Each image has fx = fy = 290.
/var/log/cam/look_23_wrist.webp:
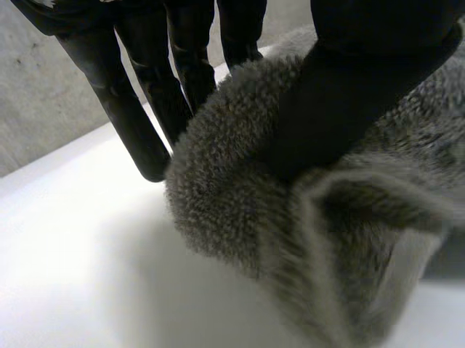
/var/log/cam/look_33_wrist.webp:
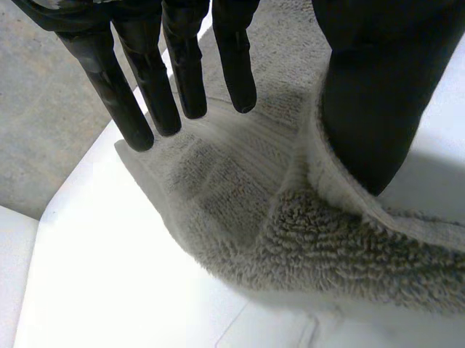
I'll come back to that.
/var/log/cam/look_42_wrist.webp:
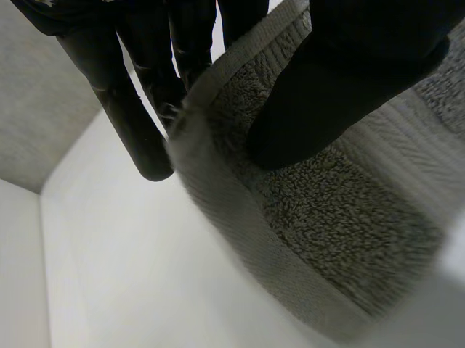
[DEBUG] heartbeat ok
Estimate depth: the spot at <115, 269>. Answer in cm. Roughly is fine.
around 36 centimeters
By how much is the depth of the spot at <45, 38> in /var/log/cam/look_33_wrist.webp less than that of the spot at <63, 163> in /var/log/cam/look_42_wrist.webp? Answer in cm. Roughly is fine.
13 centimeters
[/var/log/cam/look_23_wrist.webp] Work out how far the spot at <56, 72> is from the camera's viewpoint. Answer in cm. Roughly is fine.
around 51 centimeters
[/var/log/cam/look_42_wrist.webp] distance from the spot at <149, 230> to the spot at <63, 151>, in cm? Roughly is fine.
around 40 centimeters
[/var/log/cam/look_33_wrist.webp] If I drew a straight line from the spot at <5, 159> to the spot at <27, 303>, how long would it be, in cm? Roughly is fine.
around 29 centimeters
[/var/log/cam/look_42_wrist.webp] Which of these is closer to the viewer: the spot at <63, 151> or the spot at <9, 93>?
the spot at <9, 93>
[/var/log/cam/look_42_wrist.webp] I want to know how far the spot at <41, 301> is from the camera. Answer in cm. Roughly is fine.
around 39 centimeters
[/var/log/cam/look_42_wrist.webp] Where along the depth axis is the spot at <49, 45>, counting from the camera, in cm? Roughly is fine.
around 54 centimeters
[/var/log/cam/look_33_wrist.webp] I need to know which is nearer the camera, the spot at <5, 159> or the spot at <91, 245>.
the spot at <91, 245>
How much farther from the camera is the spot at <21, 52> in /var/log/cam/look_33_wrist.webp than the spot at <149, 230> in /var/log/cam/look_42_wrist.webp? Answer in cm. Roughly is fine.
12 centimeters
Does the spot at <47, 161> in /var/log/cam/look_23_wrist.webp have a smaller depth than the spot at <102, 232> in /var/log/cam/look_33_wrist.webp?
no
